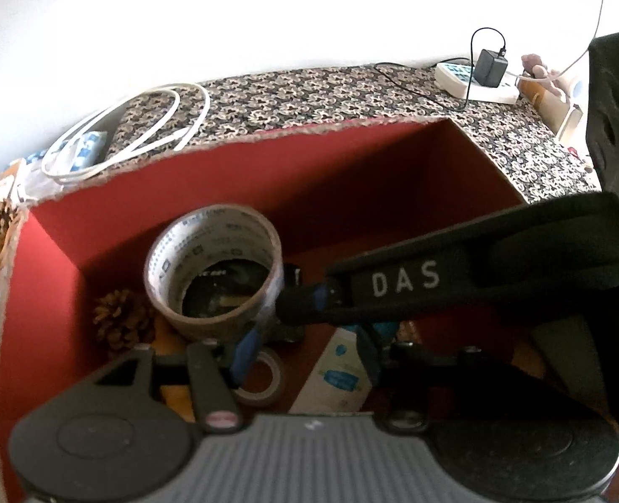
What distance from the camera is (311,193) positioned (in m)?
0.21

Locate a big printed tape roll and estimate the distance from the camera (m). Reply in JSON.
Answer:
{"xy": [214, 275], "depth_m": 0.221}

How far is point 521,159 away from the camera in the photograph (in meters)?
0.37

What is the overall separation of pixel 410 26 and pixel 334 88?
228 mm

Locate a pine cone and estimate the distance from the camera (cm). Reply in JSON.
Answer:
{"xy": [121, 317], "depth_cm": 19.0}

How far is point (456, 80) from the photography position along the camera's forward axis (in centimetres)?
43.5

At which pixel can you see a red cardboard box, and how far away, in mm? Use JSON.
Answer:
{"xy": [348, 175], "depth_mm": 204}

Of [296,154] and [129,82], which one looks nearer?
[296,154]

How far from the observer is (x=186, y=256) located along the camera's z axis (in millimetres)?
204

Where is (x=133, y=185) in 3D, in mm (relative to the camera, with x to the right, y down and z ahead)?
(-100, -38, 155)

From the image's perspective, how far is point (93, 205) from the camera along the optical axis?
0.15 metres

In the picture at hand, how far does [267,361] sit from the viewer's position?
0.650ft

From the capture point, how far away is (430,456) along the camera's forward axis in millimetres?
46

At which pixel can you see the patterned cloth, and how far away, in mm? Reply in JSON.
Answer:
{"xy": [327, 95], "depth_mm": 430}

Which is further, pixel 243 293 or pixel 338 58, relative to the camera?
pixel 338 58

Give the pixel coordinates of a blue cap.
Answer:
(388,331)

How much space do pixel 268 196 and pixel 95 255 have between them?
0.427ft

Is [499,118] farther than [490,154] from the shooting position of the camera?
Yes

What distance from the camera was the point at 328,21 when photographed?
432 mm

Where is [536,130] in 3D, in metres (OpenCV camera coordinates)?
(0.413, -0.222, 0.427)

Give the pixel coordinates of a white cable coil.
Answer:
[138,132]

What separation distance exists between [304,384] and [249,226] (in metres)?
0.11

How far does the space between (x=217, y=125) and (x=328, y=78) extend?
0.702 ft
